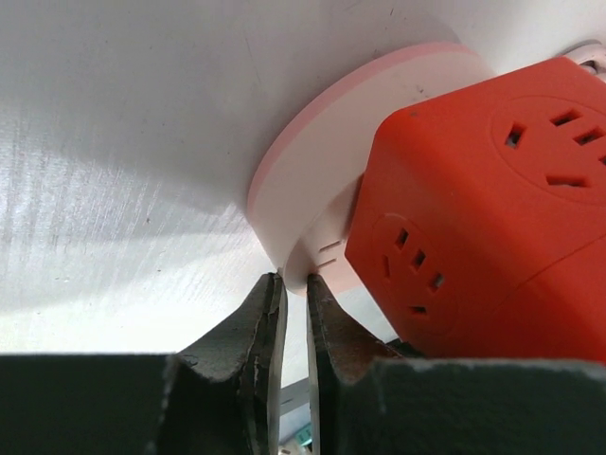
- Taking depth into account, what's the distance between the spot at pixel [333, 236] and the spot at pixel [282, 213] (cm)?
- 1.8 centimeters.
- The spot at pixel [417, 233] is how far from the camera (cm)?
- 9.8 centimeters.
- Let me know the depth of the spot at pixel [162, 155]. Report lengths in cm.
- 10.9 centimeters.
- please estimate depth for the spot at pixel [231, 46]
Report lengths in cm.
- 9.6 centimeters.
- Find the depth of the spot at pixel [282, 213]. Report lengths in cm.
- 12.5 centimeters.
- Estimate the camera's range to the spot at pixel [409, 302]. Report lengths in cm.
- 11.2 centimeters.
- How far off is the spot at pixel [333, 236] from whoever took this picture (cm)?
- 12.9 centimeters.
